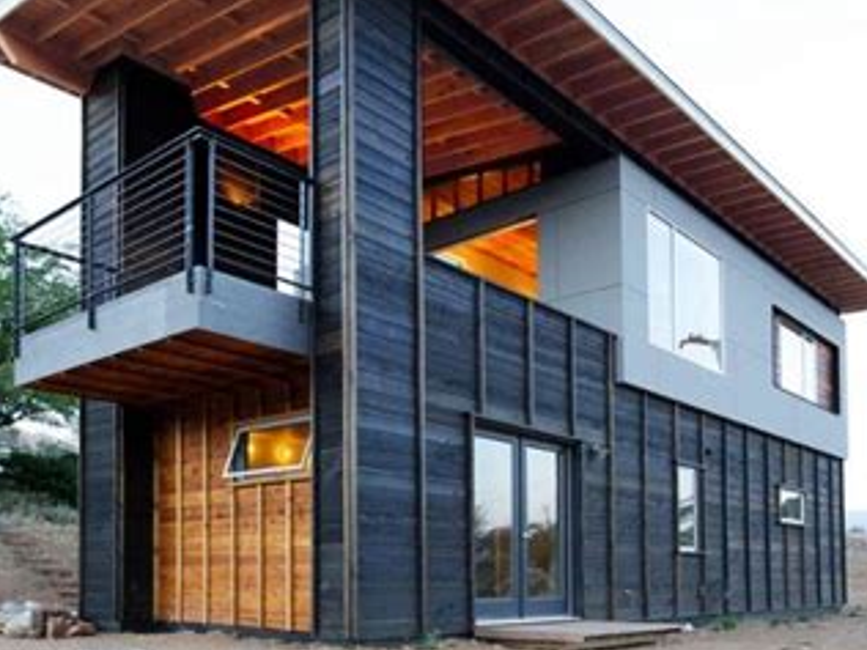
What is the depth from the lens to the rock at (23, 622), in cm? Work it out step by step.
Opposite edges: (3, 626), (44, 626)
Real size across the line of sight ≈ 33.2 cm
Size in the image = 44 − 3 = 41 px
Focal length ≈ 1130 px
Depth = focal length × real size ÷ size in the image = 1130 × 33.2 ÷ 41 = 915.0 cm
